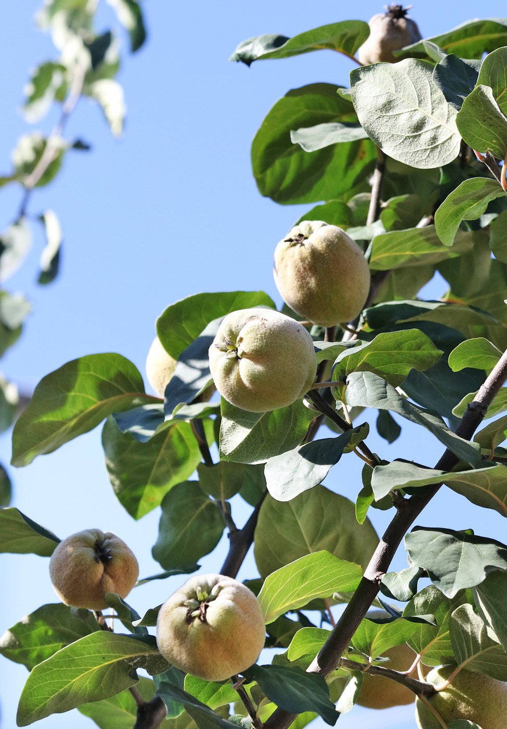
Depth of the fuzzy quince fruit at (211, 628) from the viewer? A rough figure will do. It's 72 centimeters away.
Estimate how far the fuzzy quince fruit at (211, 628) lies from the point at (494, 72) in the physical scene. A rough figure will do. It comes to 45 centimeters.
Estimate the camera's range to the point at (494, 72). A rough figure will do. Looks like 79 centimeters.
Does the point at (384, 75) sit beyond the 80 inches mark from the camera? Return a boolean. False
